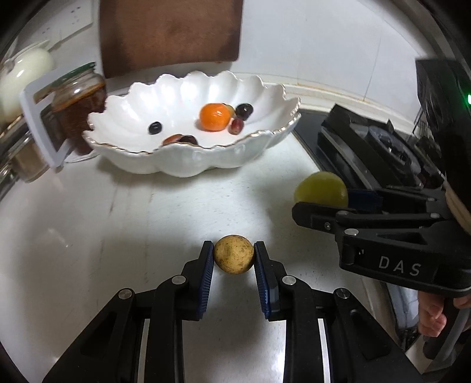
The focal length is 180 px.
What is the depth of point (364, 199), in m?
0.130
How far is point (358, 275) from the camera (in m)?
0.130
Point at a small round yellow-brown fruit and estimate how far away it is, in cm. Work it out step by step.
Position in the image: (233, 254)
Endpoints: (233, 234), (233, 274)
Size in the image = 274 - 234 = 40 px
Physical size ~ 2.5 cm
Distance = focal length * physical size / size in the image = 180 * 2.5 / 40 = 11.2 cm
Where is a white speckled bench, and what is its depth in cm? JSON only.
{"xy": [147, 224], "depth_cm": 15.7}
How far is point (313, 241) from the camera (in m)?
0.155
